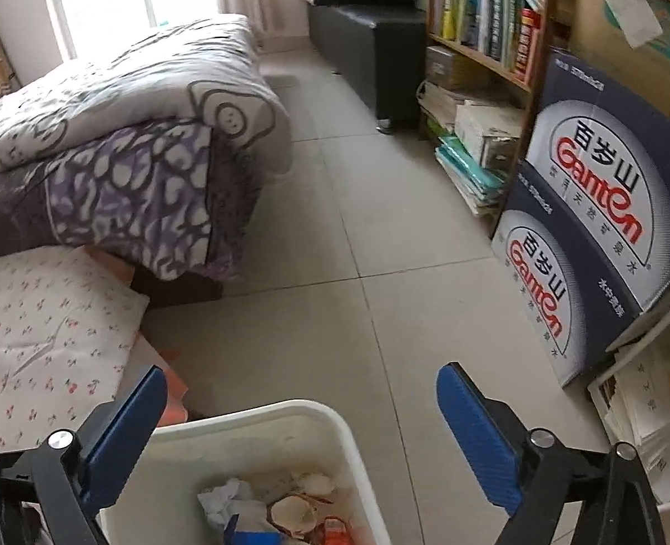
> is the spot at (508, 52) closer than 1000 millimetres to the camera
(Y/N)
Y.
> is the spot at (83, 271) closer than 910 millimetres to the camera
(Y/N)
Y.
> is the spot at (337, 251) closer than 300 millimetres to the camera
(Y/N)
N.
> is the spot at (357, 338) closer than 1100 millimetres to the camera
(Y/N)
Y.
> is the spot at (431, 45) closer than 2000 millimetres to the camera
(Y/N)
Y.
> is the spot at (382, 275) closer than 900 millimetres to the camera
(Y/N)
Y.
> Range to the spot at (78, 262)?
Somewhere near 386 millimetres.
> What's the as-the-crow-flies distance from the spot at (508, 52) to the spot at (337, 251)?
roughly 575 millimetres
